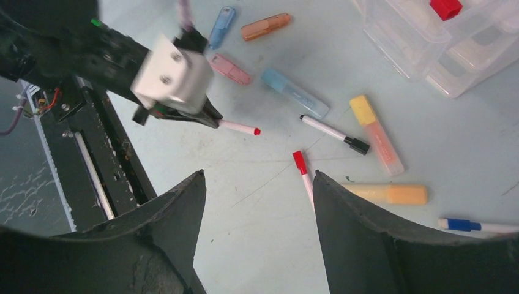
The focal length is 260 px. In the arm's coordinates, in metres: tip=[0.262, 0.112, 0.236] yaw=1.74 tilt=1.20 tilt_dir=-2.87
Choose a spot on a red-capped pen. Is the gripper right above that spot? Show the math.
Red-capped pen: pixel (303, 171)
Going straight down, the gripper lands at: (301, 206)
Error right in the image ≈ 0.006 m
Error up in the image ≈ 0.045 m
Image right, in the arm's axes = (cos(yaw), sin(yaw)) = (cos(1.74), sin(1.74)) = (-0.168, 0.986)
Image up, in the arm's axes = (-sin(yaw), cos(yaw)) = (-0.986, -0.168)
Move = error right × image right + error up × image up = 0.006 × (-0.168, 0.986) + 0.045 × (-0.986, -0.168) = (-0.045, -0.002) m
Goal = tip + move = (0.262, 0.112) + (-0.045, -0.002) = (0.217, 0.110) m
Length of the move = √((-0.045)² + (-0.002)²) = 0.045 m
Lined up (within 0.02 m)? 0.045 ≥ 0.02, so no
